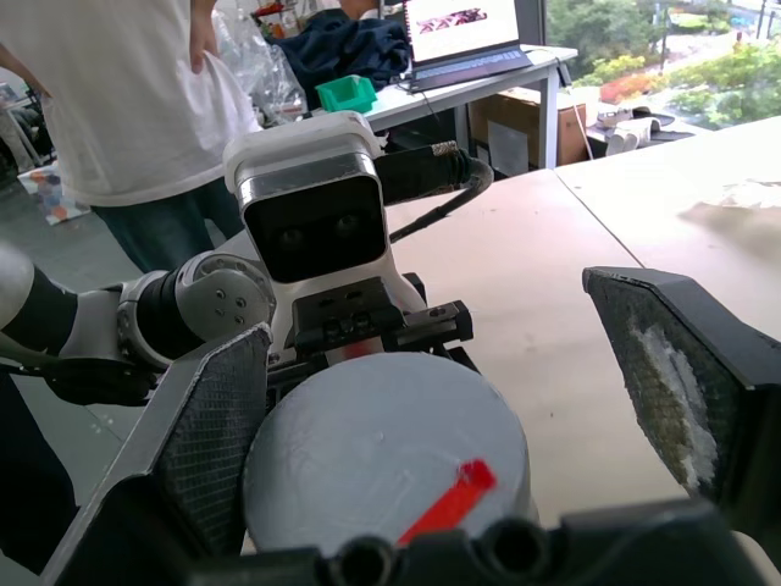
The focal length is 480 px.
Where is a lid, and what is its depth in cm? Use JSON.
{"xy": [385, 458], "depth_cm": 7.6}
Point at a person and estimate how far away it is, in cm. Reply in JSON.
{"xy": [134, 110], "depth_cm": 89.0}
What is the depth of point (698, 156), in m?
0.590
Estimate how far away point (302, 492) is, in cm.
7.4
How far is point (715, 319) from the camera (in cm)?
6.8
